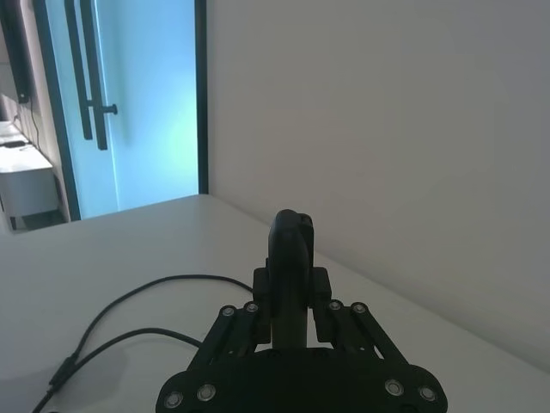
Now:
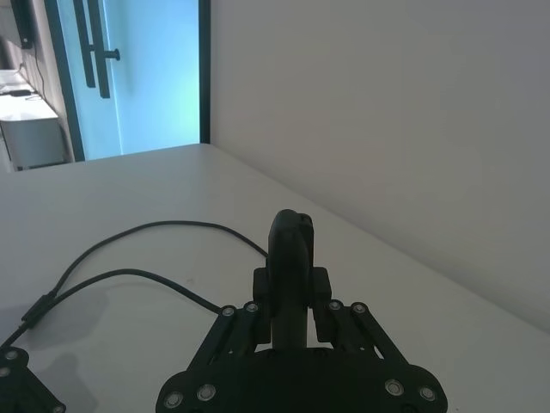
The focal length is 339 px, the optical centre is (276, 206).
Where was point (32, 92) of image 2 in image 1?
[26, 143]
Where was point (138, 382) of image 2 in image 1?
out of view
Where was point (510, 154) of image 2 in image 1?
[485, 204]
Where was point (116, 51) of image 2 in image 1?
[114, 106]
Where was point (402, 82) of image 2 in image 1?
[386, 141]
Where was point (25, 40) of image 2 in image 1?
[22, 95]
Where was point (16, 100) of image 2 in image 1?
[10, 151]
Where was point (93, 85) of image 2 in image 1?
[90, 137]
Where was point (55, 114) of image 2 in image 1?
[49, 164]
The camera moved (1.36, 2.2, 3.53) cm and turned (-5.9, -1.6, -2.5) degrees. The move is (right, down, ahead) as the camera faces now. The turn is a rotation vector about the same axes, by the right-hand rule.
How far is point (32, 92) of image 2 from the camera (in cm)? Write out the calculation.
Same point in image 1: (26, 143)
Lens distortion: small
Corrected for the turn = (26, 143) rotated by (5.9, 1.6, 2.5) degrees = (38, 97)
Shift in x = 38 - 32 = 6 px, too small to triangulate
Depth: about 220.7 cm
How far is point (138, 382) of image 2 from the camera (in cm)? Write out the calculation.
Same point in image 1: out of view, so can't triangulate
Depth: about 23.7 cm
